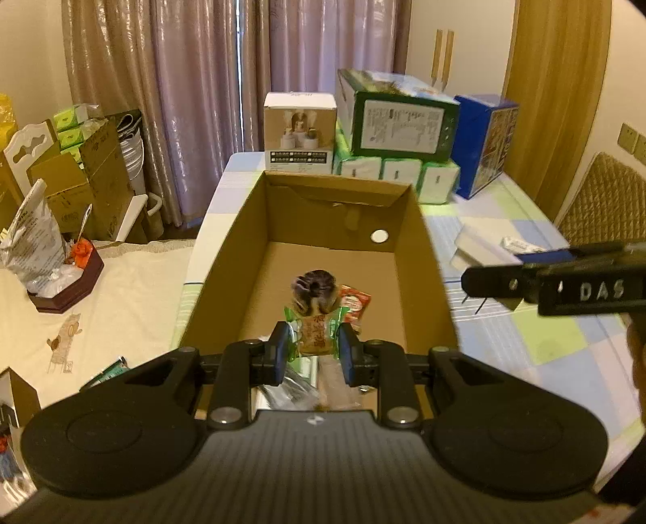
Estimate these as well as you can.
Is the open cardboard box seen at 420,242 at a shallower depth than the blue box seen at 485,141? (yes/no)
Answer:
Yes.
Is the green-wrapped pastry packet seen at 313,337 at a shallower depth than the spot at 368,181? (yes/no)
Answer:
Yes.
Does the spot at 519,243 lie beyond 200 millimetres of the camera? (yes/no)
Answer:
Yes.
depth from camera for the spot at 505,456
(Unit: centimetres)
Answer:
~4.0 centimetres.
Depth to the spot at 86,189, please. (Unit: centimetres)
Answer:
~79.0 centimetres.
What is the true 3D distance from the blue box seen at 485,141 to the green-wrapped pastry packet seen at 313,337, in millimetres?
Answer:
~602 millimetres.
